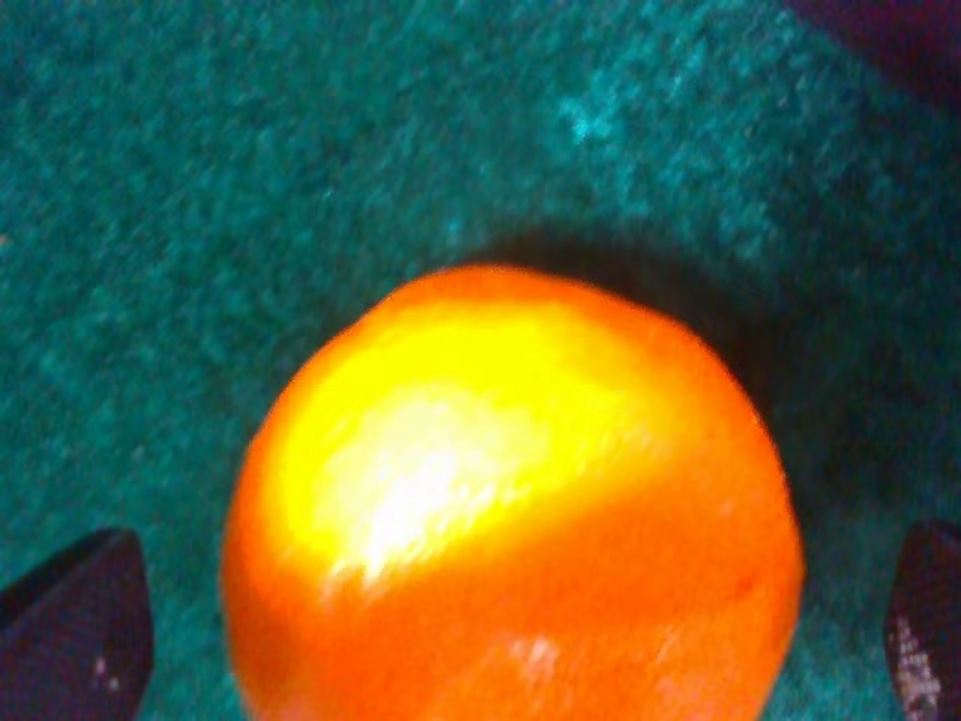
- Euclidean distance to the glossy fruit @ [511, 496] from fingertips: 2.8 cm.
